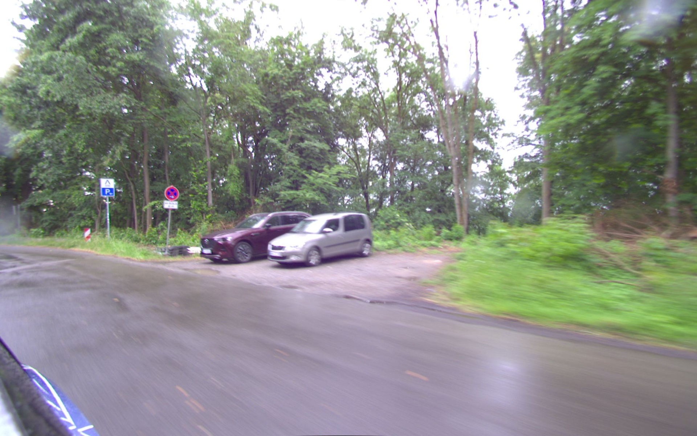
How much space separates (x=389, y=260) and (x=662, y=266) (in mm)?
7031

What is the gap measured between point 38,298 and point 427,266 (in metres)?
9.41

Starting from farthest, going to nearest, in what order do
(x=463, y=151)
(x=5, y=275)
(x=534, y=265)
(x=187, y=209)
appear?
(x=187, y=209) > (x=463, y=151) > (x=5, y=275) > (x=534, y=265)

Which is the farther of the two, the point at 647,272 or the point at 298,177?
the point at 298,177

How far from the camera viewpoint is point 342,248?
39.1 ft

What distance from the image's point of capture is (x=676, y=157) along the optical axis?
45.2 feet

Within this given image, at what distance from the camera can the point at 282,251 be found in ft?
35.3

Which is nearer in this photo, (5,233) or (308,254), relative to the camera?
(308,254)

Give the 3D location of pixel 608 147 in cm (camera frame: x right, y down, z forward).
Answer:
(1100, -278, 1504)

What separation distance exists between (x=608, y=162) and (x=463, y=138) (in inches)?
416

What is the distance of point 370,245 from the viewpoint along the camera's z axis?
13039 mm

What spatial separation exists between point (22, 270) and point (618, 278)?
17318mm

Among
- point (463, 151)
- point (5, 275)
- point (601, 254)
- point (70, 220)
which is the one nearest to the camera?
point (601, 254)

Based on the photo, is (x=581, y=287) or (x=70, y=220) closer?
(x=581, y=287)

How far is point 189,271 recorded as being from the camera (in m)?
11.5

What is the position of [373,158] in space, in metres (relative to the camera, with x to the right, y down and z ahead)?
(3.46, -6.51, 41.93)

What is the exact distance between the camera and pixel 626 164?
1744 centimetres

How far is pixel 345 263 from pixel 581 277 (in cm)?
672

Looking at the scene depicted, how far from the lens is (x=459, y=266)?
10027 millimetres

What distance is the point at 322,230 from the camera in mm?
11434

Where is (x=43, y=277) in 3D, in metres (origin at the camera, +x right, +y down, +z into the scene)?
(-8.66, 1.70, 10.47)

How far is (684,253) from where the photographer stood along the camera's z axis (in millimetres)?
7237

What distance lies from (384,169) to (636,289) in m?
36.6
